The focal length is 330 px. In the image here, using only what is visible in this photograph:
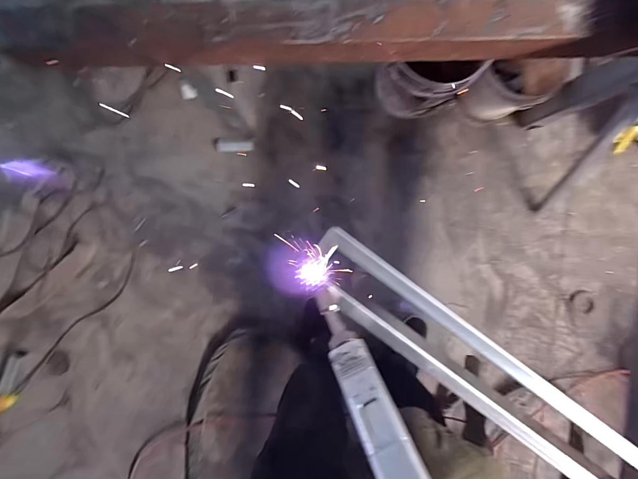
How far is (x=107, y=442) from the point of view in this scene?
1.275 metres

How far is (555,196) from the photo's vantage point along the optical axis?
1191 millimetres

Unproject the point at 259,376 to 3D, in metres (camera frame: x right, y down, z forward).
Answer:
(-0.236, 0.537, 1.348)

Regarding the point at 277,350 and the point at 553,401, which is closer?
the point at 553,401

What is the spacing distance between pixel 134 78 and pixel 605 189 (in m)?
1.728

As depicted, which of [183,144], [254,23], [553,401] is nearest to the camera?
[553,401]

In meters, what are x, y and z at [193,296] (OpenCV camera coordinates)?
(-0.506, 0.227, 1.359)

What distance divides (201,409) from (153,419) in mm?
201

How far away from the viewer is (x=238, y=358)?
130.4cm

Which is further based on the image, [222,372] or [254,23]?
[222,372]

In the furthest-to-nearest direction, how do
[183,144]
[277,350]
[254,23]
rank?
[277,350], [183,144], [254,23]

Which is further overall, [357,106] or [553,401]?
[357,106]

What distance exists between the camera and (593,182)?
1192 millimetres

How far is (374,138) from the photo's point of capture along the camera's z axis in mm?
1175

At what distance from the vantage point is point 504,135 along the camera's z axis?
1.181m

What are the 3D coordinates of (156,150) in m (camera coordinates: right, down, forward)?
(-0.649, -0.357, 1.316)

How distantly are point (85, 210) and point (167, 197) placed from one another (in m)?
0.296

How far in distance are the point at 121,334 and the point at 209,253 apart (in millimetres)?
454

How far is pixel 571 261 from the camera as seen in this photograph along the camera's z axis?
1.218 metres

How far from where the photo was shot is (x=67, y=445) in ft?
4.193

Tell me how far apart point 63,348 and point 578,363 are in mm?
1889

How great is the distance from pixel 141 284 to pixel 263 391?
63.6 centimetres

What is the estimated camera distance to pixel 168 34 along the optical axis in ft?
2.077
